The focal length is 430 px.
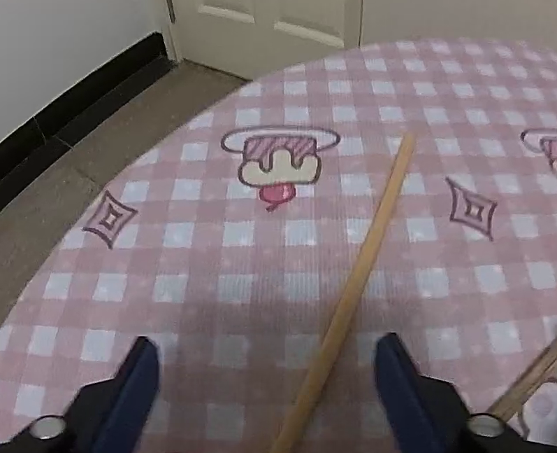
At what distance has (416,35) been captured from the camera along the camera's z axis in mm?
465

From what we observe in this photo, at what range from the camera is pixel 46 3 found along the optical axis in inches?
42.63

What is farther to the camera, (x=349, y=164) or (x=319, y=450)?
(x=349, y=164)

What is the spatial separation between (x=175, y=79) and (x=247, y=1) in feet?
1.461

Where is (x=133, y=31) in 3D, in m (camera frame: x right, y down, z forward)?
(-0.530, -0.721, 1.425)

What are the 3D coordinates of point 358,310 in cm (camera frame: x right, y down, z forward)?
(2.8, 2.9, 14.7)

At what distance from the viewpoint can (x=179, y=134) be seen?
209 millimetres

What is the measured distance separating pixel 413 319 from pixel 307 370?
4.1 cm

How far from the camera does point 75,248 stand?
0.553 ft

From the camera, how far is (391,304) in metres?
0.148

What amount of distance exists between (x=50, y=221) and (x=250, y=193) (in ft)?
3.725

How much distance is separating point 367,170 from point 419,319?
0.072 m

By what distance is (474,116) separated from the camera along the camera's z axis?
0.684ft

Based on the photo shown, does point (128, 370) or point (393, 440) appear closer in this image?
point (128, 370)

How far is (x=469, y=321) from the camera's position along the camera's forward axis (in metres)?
0.141

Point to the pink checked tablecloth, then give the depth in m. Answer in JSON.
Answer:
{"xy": [195, 264], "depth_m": 0.162}

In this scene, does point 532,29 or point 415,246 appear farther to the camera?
point 532,29

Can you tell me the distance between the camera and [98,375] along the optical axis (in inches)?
5.31
